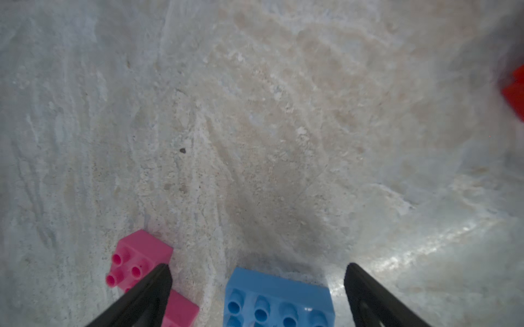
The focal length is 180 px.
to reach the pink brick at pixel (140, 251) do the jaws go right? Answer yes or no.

No

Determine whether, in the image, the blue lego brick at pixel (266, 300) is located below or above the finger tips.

The blue lego brick at pixel (266, 300) appears below the finger tips in the image.

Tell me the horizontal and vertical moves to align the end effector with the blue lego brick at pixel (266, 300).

You'd go 5 millimeters to the right and 28 millimeters down.

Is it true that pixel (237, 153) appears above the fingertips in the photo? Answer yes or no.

Yes.

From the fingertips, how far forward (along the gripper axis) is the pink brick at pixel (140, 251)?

About 27 millimeters along the axis.

